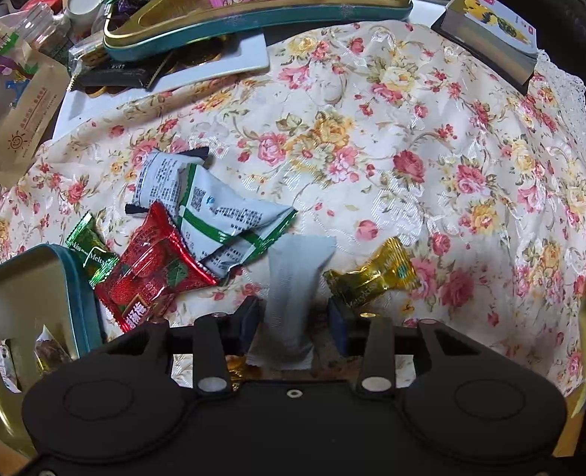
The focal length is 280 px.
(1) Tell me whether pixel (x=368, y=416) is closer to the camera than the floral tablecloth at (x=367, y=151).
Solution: Yes.
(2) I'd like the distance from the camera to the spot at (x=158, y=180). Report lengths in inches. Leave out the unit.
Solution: 6.4
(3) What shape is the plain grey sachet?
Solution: It is a long, narrow rectangle.
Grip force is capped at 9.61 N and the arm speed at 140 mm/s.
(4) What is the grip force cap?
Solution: 9.61 N
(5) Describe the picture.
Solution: A black gripper reaches over a flower-patterned cloth with several small shiny wrappers on it, and there are trays and other items around the edges.
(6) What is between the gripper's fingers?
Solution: A plain grey sachet.
